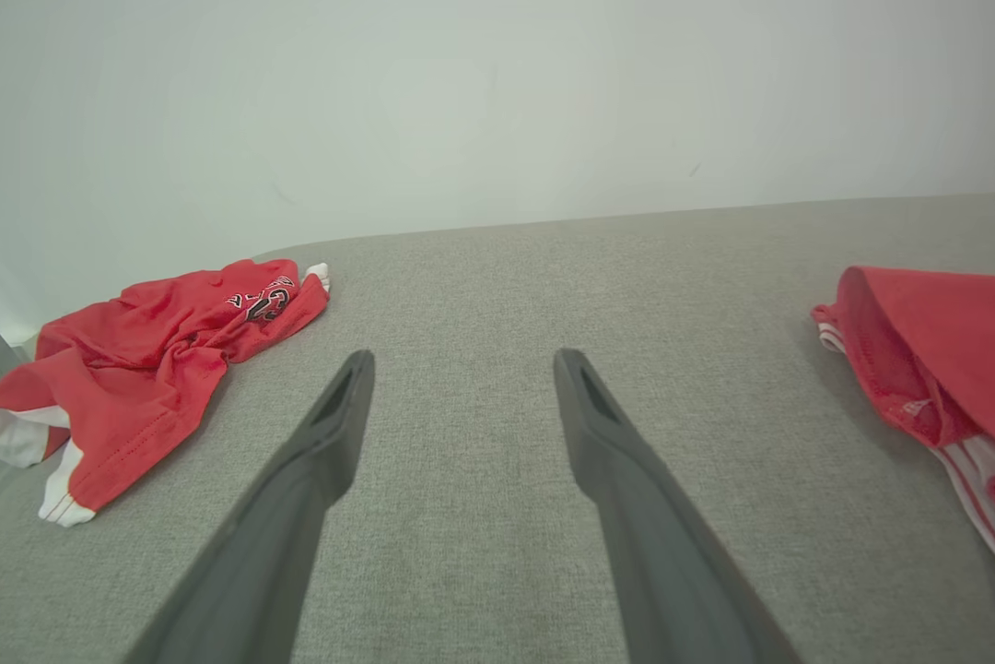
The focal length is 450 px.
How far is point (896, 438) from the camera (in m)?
0.209
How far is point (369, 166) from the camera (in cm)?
63.0
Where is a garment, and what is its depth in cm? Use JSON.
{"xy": [111, 393], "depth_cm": 27.4}
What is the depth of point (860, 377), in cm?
21.5
